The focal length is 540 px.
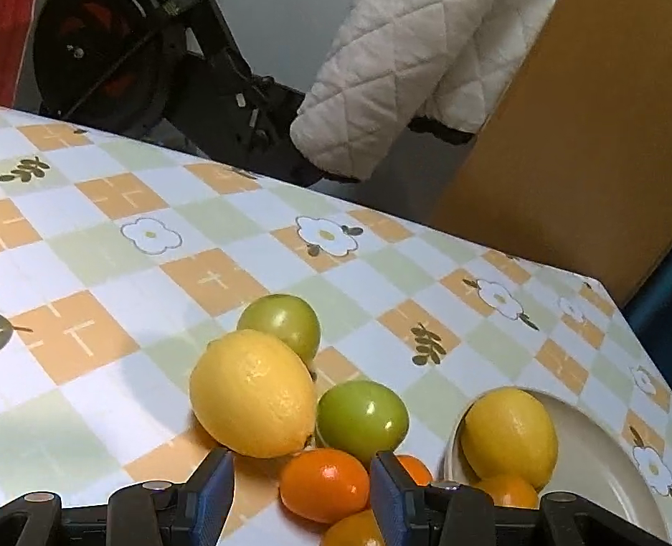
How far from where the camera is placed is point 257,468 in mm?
251

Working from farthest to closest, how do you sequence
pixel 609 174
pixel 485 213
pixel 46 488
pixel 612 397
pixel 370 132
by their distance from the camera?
1. pixel 370 132
2. pixel 485 213
3. pixel 609 174
4. pixel 612 397
5. pixel 46 488

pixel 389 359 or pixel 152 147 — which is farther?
pixel 152 147

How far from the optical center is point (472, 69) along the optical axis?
80.4cm

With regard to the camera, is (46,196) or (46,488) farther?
(46,196)

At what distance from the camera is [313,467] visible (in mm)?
229

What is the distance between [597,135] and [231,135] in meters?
0.747

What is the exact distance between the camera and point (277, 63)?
1307mm

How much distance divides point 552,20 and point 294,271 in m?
0.480

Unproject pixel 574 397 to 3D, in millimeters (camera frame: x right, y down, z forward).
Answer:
(210, 102, 427)

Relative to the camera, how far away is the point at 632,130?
0.607 metres

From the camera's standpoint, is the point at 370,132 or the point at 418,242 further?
the point at 370,132

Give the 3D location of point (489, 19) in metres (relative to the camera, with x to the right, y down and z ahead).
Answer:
(0.245, -0.406, 0.761)

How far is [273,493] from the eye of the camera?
0.243 meters

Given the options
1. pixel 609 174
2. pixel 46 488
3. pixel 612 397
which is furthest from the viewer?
pixel 609 174

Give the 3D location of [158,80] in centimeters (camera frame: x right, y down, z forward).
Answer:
(-39.1, -44.3, 111.3)

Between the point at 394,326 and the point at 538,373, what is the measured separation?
0.142 meters

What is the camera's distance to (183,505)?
0.337 feet

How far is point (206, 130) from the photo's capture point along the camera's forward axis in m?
1.153

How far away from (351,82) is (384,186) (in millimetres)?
489

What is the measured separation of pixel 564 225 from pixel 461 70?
30.0 cm

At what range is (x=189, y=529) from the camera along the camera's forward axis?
96 mm

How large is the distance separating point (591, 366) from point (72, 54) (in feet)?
4.131
